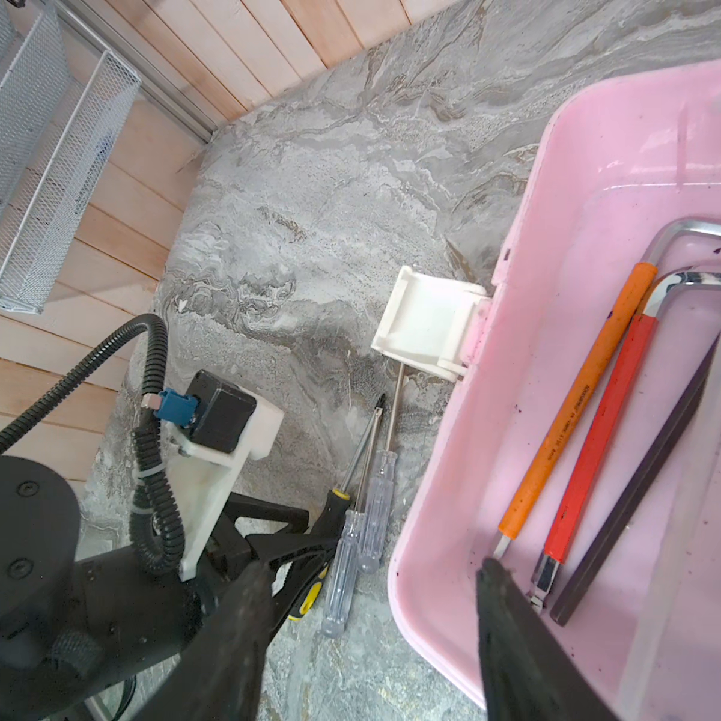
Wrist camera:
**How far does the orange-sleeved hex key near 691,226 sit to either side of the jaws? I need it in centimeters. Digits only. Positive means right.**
+17.9

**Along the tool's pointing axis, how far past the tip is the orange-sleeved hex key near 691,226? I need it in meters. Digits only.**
0.160

